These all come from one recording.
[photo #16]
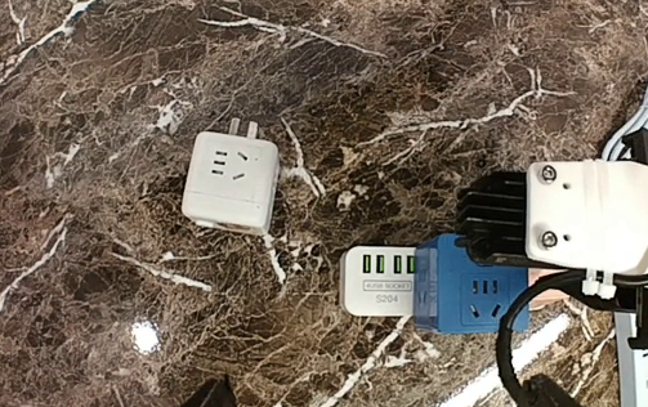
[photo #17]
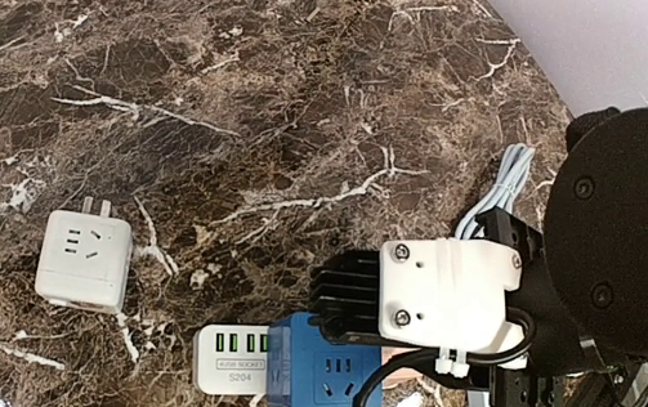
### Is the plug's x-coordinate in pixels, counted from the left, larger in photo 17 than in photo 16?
no

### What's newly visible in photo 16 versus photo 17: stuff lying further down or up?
down

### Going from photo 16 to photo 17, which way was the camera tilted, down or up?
up

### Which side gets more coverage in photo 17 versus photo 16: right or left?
right

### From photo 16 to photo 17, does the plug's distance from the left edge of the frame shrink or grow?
shrink

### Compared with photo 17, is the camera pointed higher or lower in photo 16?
lower

